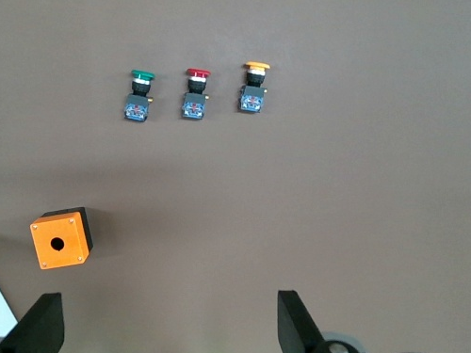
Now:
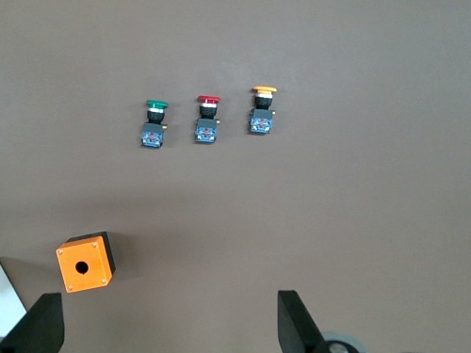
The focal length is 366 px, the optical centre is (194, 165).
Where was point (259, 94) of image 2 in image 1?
[251, 70]
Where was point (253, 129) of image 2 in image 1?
[243, 107]
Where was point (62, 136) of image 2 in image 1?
[39, 104]
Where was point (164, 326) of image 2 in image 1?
[141, 304]
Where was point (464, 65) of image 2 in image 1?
[461, 52]
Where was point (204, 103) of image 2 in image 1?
[194, 76]
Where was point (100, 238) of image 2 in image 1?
[77, 214]
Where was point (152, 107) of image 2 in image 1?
[137, 78]
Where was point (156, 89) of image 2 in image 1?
[143, 59]
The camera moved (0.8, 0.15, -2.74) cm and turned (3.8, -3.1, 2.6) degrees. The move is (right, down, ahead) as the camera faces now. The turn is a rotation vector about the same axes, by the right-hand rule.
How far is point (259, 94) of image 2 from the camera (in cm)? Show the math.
Match in image 1: (251, 70)
Lens distortion: small
Without the rotation = (251, 70) rotated by (-3.8, 3.1, -2.6) degrees = (267, 92)
Disparity in x = 267 - 259 = 8 px, too small to triangulate
Estimated depth ≈ 60.4 cm
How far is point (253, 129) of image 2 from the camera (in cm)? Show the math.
Match in image 1: (243, 107)
Lens distortion: small
Without the rotation = (243, 107) rotated by (-3.8, 3.1, -2.6) degrees = (261, 129)
Disparity in x = 261 - 253 = 8 px, too small to triangulate
Estimated depth ≈ 61.0 cm
